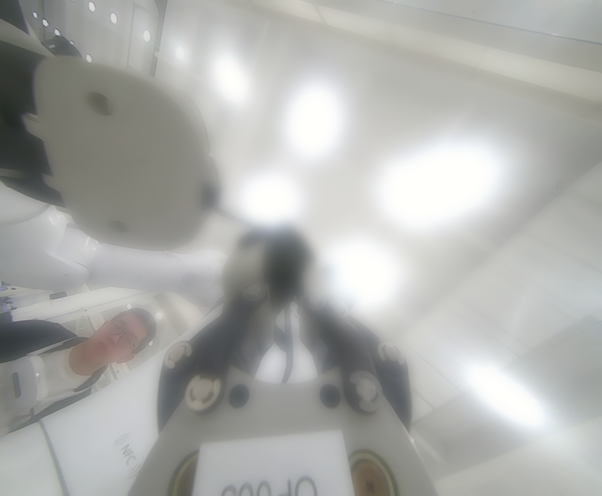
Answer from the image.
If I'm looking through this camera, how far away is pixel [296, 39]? 3.85m.
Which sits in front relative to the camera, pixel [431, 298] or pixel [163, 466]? Pixel [163, 466].
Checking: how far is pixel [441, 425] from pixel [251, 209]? 5.65m.
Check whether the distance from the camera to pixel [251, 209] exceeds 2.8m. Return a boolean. True
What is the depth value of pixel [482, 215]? 3.63m.
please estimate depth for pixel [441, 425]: 3.91m.
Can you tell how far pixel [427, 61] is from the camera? 3.43m.
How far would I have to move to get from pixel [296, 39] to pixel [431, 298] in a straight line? 5.55m.
